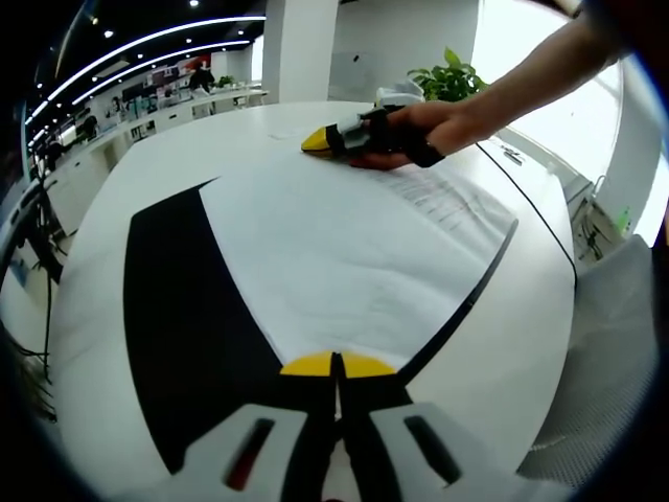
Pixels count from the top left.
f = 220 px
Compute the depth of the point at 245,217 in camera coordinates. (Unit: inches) About 8.1 in
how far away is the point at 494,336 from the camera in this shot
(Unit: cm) About 13.3 cm
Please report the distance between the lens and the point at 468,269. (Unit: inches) About 6.8 in
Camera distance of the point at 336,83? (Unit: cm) About 278.0 cm
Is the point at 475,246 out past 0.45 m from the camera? No
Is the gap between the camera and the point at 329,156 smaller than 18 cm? No
